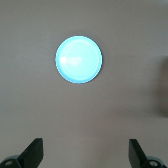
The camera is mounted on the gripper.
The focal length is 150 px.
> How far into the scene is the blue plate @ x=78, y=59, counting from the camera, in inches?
approximately 23.2 in
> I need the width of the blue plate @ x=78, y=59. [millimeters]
approximately 186 mm
